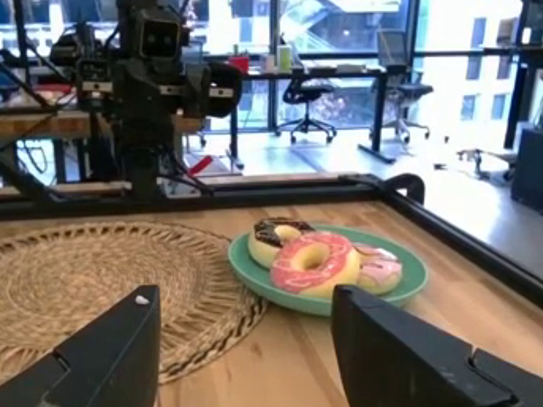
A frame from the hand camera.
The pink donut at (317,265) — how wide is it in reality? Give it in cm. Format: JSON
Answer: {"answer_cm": 7.7}
